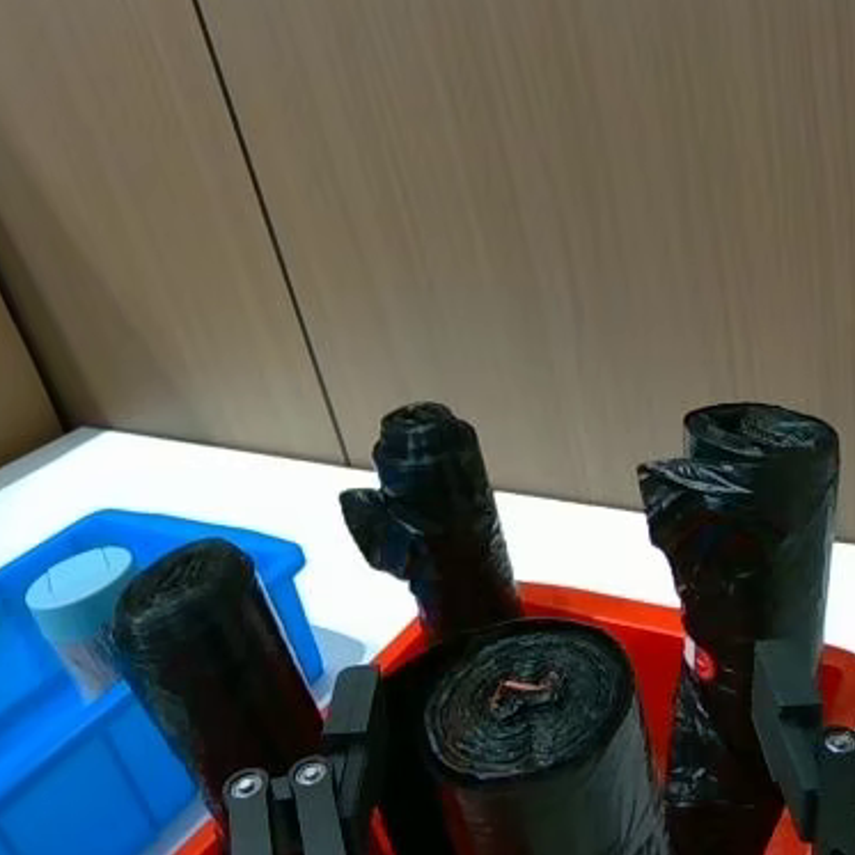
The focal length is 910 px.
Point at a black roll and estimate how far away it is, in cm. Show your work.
Position in the image: (535, 723)
Edges: (432, 765), (645, 732)
Apparent size = sqrt((645 - 432)**2 + (765 - 732)**2) = 216 px
True size ~ 4.1 cm
Distance = focal length * true size / apparent size = 910 * 4.1 / 216 = 17.3 cm
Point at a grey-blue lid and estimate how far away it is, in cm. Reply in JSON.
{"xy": [72, 601], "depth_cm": 40.9}
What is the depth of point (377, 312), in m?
0.59
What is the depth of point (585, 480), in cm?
55.6
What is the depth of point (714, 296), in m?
0.45
